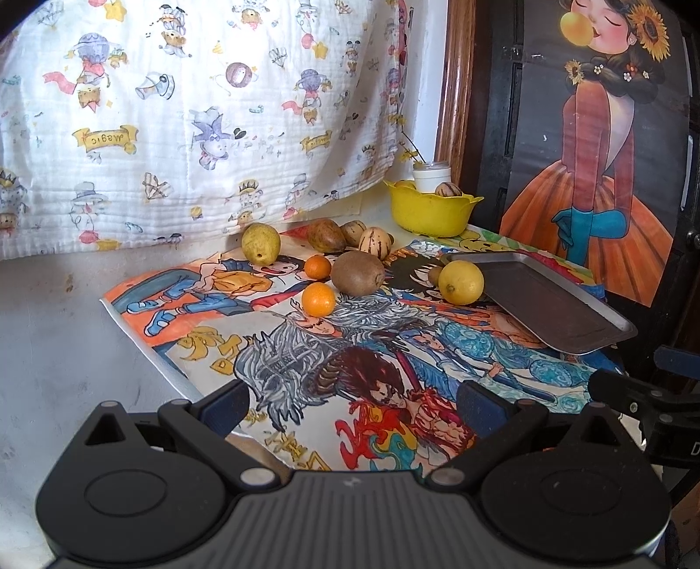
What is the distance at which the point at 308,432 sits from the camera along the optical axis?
17.1cm

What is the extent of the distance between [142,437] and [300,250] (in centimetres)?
45.8

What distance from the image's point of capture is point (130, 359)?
0.745ft

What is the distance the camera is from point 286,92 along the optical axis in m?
0.363

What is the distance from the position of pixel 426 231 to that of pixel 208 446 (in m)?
0.644

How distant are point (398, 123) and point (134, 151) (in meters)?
0.594

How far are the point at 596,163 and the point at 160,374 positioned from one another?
43.58 inches

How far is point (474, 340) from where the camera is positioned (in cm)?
31.3

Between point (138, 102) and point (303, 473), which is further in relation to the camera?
point (138, 102)

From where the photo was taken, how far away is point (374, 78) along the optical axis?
1.768 feet

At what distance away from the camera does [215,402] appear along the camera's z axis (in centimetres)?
10.4

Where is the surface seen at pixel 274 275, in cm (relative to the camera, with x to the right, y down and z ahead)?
(-10.0, -3.5, 40.7)

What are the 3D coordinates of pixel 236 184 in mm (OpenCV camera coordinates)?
(-145, -149, 368)

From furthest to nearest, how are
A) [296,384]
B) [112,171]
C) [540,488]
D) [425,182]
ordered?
[425,182]
[112,171]
[296,384]
[540,488]

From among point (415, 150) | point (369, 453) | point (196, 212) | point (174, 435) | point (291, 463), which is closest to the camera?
point (174, 435)

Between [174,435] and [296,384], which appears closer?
[174,435]

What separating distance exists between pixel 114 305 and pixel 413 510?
34.8 centimetres

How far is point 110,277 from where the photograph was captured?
0.302 meters

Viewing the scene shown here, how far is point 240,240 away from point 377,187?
37.9 cm

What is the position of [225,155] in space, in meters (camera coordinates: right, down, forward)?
(-0.151, -0.176, 0.337)

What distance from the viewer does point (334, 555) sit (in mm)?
39

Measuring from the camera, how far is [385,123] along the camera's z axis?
0.612 metres

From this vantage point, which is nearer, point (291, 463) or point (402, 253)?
point (291, 463)
